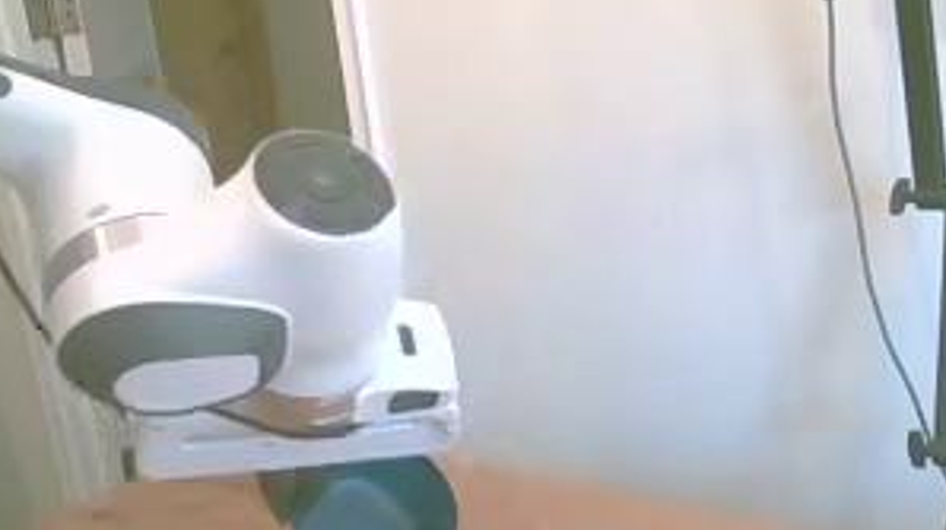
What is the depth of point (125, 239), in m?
0.60
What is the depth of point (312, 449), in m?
0.77
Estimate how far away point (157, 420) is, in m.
0.71
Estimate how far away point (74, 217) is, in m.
0.61
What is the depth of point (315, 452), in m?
0.77
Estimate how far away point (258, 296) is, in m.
0.60
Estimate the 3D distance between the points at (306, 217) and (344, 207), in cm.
2.0
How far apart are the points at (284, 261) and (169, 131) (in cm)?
11.7
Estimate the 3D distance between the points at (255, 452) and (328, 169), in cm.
22.6
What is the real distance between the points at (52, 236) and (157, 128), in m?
0.08
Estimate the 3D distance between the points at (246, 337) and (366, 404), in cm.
12.1
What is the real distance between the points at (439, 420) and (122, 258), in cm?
24.7
